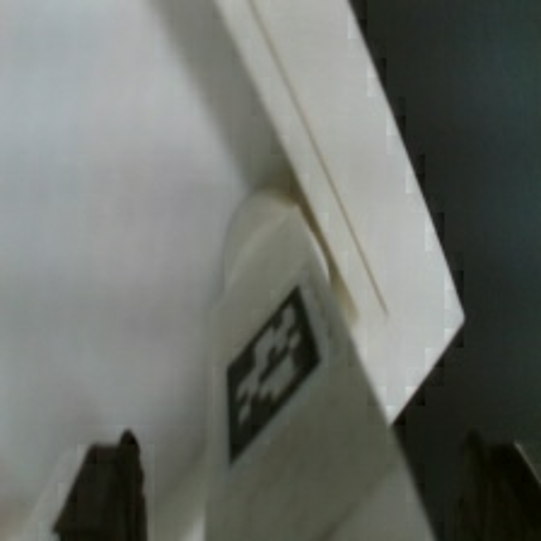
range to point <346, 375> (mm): 62
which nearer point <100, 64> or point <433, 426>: point <100, 64>
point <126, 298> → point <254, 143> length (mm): 56
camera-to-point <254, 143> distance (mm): 136
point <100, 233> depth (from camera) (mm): 134
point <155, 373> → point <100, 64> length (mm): 65
